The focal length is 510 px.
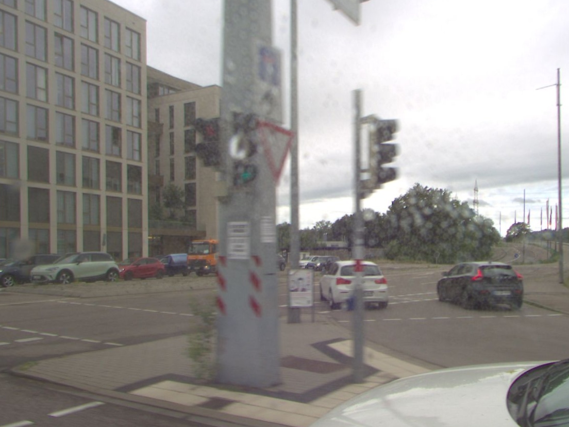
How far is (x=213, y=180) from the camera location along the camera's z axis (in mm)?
68958

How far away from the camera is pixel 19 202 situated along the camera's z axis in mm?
46386

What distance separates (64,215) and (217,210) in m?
21.7

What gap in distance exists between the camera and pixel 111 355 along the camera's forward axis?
26.1 feet

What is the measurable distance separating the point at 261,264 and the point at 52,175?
48.0 m

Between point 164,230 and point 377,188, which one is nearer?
point 377,188

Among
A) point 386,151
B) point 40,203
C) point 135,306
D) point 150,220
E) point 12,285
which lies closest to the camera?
point 386,151

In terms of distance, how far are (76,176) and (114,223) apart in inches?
234

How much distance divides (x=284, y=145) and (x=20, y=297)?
14.9 m

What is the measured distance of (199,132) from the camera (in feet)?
19.6

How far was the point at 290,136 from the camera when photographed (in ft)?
21.5

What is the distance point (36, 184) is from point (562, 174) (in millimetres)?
42563

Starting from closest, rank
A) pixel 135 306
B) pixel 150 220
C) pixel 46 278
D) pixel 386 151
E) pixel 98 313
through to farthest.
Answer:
1. pixel 386 151
2. pixel 98 313
3. pixel 135 306
4. pixel 46 278
5. pixel 150 220

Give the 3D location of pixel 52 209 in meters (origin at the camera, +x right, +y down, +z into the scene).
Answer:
(-21.19, -0.22, 48.72)

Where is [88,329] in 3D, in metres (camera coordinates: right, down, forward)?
(-4.18, 2.41, 11.06)

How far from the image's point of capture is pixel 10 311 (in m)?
14.2

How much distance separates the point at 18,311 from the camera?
1433cm

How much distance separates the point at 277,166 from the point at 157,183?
68.8 m

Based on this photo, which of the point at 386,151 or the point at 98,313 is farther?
the point at 98,313

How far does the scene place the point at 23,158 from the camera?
154 ft

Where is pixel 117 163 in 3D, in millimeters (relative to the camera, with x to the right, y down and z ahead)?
(-17333, -4882, 55305)

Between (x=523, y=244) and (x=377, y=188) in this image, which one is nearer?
(x=377, y=188)

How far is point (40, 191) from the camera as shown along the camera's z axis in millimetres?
48084
